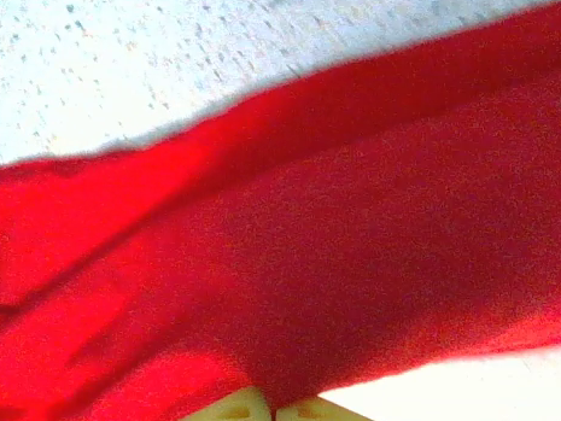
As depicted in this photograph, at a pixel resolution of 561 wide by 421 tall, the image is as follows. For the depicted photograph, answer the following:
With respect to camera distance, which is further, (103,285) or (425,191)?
(103,285)

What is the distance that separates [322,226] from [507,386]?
0.330ft

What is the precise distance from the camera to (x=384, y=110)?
0.634 feet

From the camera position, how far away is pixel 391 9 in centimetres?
19.3

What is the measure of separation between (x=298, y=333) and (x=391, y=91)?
10.4 cm

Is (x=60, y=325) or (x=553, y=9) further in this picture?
(x=60, y=325)

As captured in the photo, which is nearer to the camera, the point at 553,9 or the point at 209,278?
the point at 553,9

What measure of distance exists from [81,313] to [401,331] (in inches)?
6.34

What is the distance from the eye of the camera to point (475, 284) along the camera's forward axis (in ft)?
0.562

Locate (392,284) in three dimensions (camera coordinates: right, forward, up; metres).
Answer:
(0.043, 0.181, -0.028)

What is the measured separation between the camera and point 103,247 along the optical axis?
23.9 centimetres

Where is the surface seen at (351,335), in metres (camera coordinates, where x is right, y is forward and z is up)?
(0.027, 0.181, -0.049)

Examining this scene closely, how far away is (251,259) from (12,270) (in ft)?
0.486

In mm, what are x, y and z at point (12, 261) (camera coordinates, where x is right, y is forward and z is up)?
(-149, 257, -28)

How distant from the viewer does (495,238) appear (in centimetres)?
17.2

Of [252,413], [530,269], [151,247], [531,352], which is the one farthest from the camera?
[151,247]

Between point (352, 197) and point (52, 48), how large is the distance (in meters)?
0.173

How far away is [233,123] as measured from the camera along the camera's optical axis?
212 mm

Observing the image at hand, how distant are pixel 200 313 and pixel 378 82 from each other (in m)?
0.126

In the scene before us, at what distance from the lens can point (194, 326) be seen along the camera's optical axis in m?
0.215

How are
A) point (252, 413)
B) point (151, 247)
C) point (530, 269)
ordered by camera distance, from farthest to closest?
point (151, 247) > point (530, 269) > point (252, 413)

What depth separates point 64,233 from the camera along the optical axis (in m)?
0.245

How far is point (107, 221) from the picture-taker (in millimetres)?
236
